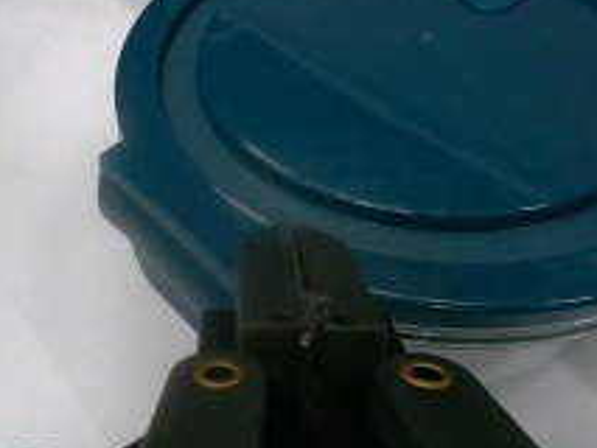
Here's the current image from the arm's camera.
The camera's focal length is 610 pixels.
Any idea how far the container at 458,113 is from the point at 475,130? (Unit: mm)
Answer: 7 millimetres
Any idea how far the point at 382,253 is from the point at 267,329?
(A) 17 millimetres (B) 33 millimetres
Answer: B
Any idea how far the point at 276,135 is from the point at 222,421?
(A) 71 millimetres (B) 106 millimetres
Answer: A
